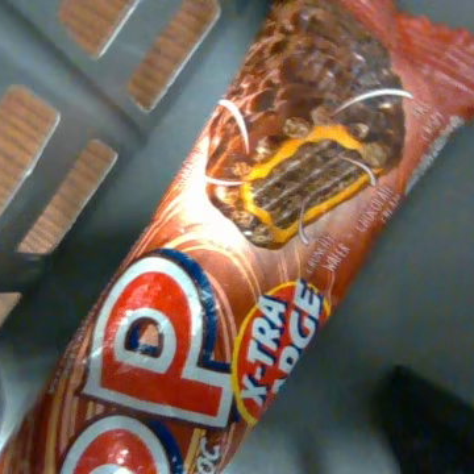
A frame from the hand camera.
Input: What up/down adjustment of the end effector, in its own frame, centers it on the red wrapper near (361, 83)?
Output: up by 6.2 centimetres
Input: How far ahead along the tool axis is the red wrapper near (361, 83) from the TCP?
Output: about 2.0 centimetres
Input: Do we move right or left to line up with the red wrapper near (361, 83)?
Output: right
